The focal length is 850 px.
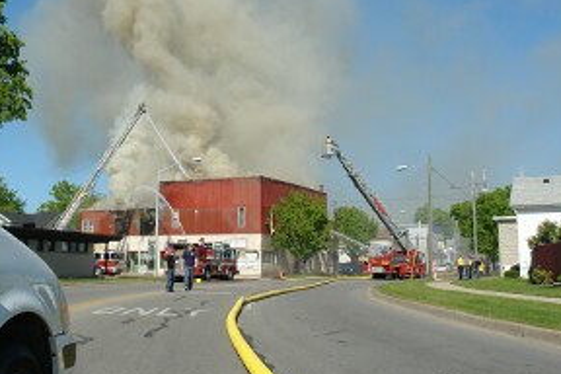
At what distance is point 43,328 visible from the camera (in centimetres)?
389

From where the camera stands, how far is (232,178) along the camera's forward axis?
78.7 m

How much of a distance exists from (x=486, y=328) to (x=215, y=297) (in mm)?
13400

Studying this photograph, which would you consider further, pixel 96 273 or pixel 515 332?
pixel 96 273

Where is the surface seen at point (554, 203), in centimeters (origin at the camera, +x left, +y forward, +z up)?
(-1676, 5497, -99)

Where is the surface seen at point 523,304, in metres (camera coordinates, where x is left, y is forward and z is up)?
(-5.86, 21.67, -2.87)

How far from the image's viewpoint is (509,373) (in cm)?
962

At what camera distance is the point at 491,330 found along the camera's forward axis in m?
15.8

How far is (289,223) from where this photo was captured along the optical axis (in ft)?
253

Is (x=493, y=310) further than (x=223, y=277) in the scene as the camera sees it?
No

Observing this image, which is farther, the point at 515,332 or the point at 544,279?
the point at 544,279

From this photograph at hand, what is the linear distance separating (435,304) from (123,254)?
59962 millimetres

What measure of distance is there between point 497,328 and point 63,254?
3839 centimetres

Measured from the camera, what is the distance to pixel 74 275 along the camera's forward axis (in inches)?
2064

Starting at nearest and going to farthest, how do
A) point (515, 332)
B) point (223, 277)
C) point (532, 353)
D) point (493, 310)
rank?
point (532, 353), point (515, 332), point (493, 310), point (223, 277)

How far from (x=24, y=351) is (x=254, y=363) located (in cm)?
594

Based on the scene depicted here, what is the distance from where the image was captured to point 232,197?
78.8 metres

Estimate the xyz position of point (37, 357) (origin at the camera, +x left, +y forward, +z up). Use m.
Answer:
(1.13, 3.85, -0.79)

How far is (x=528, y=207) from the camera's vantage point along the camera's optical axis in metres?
55.3

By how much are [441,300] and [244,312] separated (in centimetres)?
607

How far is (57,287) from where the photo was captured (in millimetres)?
4100

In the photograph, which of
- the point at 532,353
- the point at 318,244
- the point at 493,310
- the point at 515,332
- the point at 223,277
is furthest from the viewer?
the point at 318,244

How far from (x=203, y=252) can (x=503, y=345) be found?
39.1 m
